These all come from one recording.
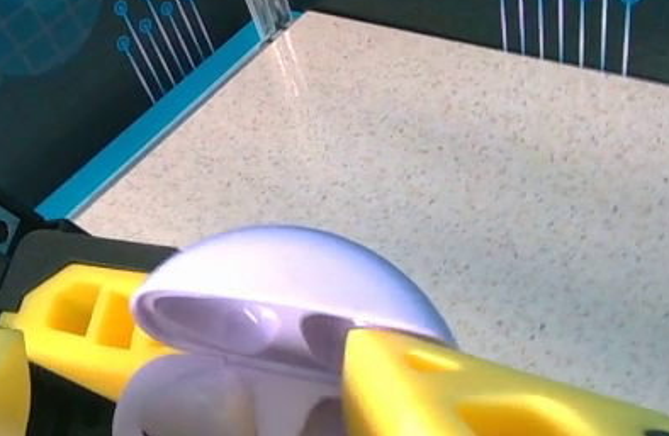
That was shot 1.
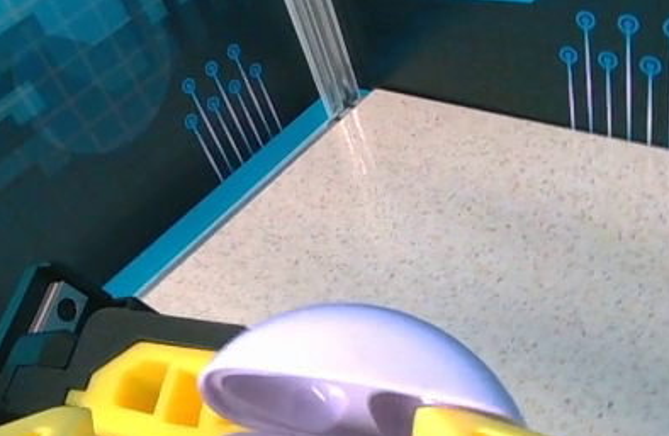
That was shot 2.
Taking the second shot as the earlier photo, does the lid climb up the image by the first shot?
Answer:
yes
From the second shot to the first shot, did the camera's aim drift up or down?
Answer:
down
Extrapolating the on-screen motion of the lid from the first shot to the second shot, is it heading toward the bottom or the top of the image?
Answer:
the bottom
